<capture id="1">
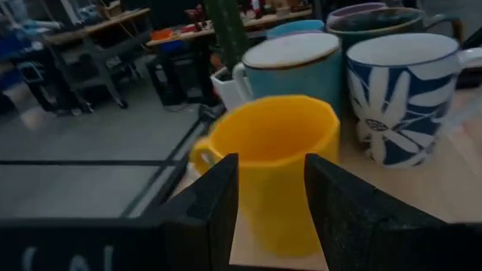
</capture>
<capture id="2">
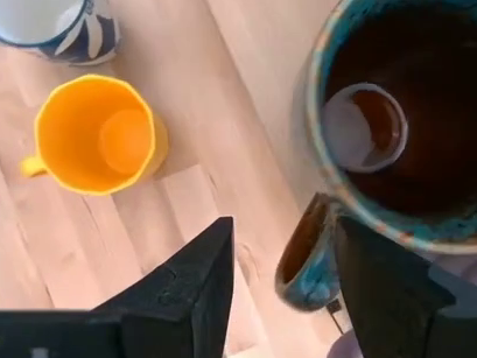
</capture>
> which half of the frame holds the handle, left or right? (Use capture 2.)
left
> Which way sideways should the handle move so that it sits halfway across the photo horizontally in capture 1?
left
